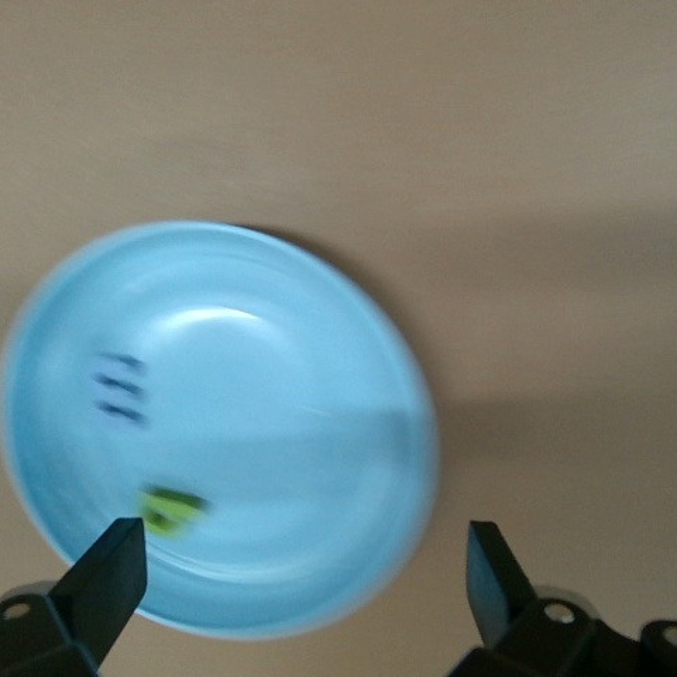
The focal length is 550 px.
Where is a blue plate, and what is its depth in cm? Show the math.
Location: (306, 325)
Opposite edges: (32, 296), (404, 560)
Size in pixels = √((404 - 32)² + (560 - 296)²) = 456 px
Real size ≈ 20.2 cm
Distance from the camera = focal length · real size / size in pixels = 550 · 20.2 / 456 = 24.4 cm
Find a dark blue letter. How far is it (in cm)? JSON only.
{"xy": [117, 388], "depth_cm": 26.3}
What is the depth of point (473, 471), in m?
0.26
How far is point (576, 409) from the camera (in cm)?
24.8
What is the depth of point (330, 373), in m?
0.25
